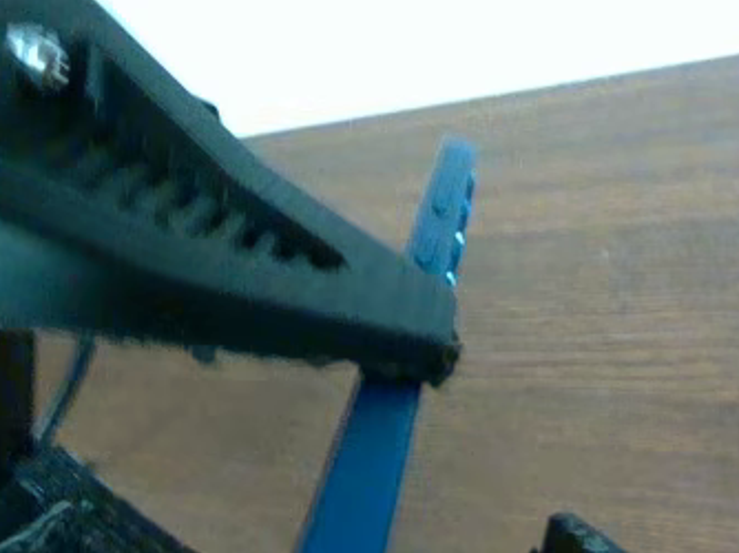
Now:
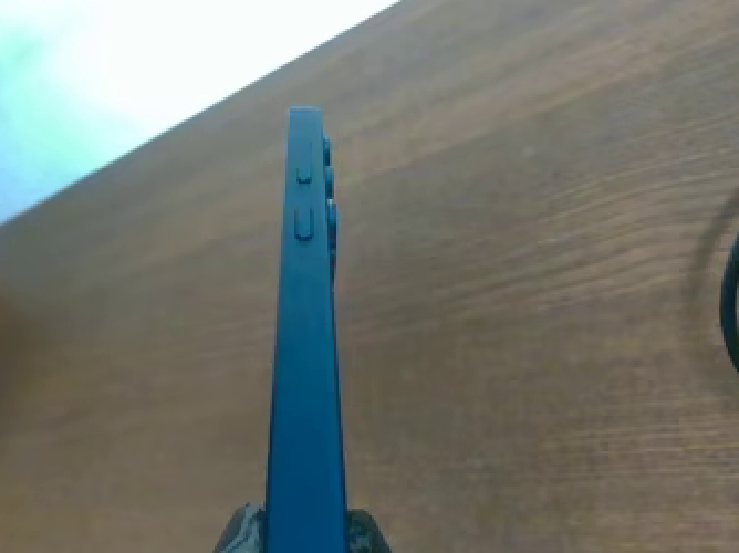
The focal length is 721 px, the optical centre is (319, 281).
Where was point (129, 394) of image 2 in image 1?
[133, 375]
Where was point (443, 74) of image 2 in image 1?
[526, 167]
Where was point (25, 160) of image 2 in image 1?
hidden
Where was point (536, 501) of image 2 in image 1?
out of view
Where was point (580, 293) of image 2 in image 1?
[646, 388]
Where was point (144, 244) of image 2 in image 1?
hidden
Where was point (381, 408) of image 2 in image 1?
[425, 447]
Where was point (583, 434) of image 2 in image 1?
[637, 513]
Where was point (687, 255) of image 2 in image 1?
out of view
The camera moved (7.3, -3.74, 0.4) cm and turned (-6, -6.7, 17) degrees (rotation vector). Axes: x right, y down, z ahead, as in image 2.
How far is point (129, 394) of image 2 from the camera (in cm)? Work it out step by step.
In image 1: (133, 375)
Lens distortion: small
Corrected for the turn = (133, 375) rotated by (6, 6.7, -17) degrees = (244, 335)
Shift in x = 244 - 129 = 115 px
Pixels from centre = 244 - 319 = -75 px
Depth = (focal length * move right - pixels from centre * move ahead) / shift = (721 * 7.3 - (-75) * 0.4) / 115 = (5263.3 - (-30)) / 115 = 5293.3 / 115 = 46.0 cm
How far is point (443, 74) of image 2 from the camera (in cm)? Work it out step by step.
In image 1: (526, 167)
Lens distortion: small
Corrected for the turn = (526, 167) rotated by (6, 6.7, -17) degrees = (569, 10)
Shift in x = 569 - 443 = 126 px
Pixels from centre = 569 - 319 = 250 px
Depth = (focal length * move right - pixels from centre * move ahead) / shift = (721 * 7.3 - 250 * 0.4) / 126 = (5263.3 - 100) / 126 = 5163.3 / 126 = 41.0 cm
